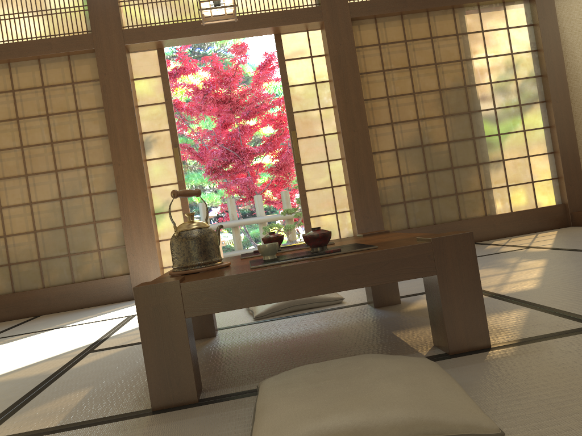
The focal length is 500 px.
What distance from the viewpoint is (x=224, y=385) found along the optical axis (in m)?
1.54

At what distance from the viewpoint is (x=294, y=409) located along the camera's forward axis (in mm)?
1048

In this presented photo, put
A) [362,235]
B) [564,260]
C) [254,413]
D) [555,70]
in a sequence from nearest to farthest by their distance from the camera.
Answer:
[254,413]
[362,235]
[564,260]
[555,70]

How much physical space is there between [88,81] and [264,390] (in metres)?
4.06

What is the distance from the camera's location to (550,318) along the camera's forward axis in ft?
5.60

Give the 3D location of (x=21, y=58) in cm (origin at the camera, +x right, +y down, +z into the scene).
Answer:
(-233, -138, 436)

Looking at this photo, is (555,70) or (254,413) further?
(555,70)

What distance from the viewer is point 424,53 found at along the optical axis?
4.77 meters

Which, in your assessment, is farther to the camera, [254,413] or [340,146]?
[340,146]

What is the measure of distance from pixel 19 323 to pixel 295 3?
11.9 feet

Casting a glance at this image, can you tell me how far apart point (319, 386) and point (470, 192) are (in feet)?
13.2

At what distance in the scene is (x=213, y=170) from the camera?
25.5ft

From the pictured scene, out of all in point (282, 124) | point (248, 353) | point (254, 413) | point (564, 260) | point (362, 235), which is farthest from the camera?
point (282, 124)

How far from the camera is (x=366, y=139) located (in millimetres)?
4601

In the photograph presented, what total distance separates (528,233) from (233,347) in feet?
12.2

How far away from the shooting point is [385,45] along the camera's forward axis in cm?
473

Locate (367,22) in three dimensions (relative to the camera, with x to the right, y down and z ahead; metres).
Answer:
(0.72, -1.83, 4.72)

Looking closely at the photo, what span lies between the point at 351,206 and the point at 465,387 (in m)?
3.47

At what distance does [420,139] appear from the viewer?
4.74 metres

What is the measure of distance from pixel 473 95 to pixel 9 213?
435 centimetres

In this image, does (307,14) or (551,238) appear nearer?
(551,238)

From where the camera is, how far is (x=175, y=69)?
773 centimetres

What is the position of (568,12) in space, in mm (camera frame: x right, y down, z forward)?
(2690, -1996, 4884)
